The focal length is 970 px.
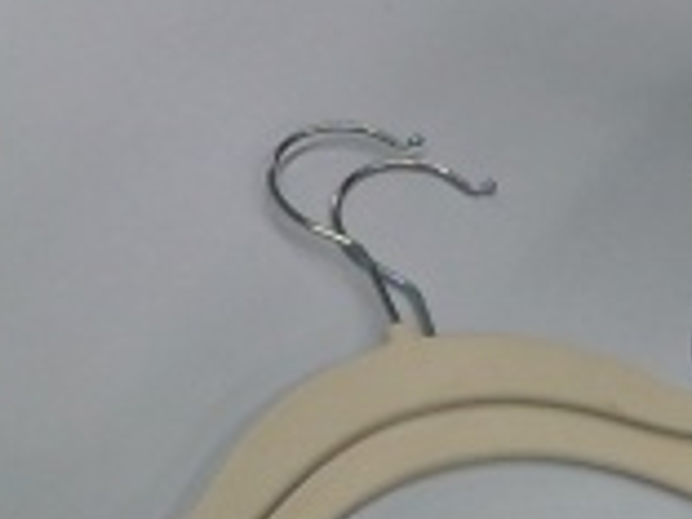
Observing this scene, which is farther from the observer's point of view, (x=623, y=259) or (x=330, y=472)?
(x=623, y=259)

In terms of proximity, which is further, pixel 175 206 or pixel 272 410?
pixel 175 206

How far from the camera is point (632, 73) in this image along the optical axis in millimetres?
347

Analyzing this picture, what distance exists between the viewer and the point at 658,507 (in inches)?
9.56

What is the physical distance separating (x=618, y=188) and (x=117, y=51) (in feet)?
0.553

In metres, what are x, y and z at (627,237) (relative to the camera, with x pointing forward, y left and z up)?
(0.297, -0.081, 0.007)

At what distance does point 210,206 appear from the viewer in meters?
0.282

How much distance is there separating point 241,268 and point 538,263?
8.5 centimetres

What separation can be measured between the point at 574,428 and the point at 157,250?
11.7 cm

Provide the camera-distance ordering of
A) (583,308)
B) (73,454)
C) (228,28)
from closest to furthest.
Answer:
(73,454)
(583,308)
(228,28)

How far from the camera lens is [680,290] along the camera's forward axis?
28.7 centimetres

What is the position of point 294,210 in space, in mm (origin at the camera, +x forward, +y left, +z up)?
(282, 16, 15)

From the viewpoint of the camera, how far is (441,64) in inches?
13.30

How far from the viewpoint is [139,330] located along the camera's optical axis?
0.252 meters

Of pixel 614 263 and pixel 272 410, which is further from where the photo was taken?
pixel 614 263

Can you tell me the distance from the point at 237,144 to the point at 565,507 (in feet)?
0.456

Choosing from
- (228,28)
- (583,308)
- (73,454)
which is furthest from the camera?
(228,28)

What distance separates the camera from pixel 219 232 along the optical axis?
0.276m

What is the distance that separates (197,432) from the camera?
9.28 inches

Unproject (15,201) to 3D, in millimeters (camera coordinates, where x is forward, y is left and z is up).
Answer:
(272, 97, 17)

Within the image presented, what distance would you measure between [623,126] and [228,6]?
0.142 m

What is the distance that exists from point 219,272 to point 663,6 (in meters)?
0.213

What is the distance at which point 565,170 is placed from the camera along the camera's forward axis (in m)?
0.312
